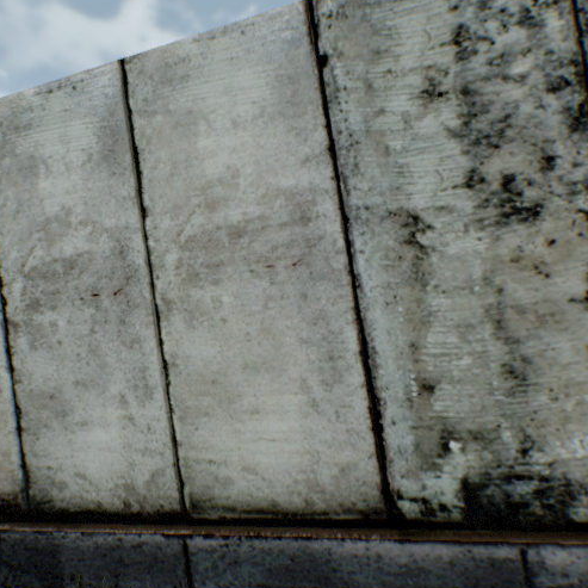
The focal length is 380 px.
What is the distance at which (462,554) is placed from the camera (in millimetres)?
2155

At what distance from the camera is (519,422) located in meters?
2.08

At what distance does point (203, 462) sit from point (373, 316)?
137 centimetres

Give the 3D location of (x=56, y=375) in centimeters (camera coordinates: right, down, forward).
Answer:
(-162, 54, 253)

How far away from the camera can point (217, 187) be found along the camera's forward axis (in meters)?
2.22

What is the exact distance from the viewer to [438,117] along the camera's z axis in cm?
199

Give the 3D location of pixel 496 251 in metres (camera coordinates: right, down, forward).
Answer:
(1.02, -0.23, 2.02)

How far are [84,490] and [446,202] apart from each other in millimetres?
2886

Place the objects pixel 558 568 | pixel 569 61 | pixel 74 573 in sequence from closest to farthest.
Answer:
pixel 569 61 → pixel 558 568 → pixel 74 573

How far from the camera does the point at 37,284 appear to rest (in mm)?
2498

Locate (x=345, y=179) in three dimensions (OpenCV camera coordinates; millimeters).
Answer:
(279, -645, 2100)

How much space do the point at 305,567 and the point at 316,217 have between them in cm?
196

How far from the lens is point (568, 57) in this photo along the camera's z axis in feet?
6.15

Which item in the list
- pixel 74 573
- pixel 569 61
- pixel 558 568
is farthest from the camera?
pixel 74 573

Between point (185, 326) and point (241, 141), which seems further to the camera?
point (185, 326)

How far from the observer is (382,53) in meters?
2.00

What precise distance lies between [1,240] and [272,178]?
1996 millimetres

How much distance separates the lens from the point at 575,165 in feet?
6.30

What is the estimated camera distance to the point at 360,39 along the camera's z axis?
2.01 metres

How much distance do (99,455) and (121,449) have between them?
0.17 m

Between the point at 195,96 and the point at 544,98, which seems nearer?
the point at 544,98

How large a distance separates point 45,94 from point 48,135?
279 millimetres

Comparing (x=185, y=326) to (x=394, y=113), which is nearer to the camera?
(x=394, y=113)
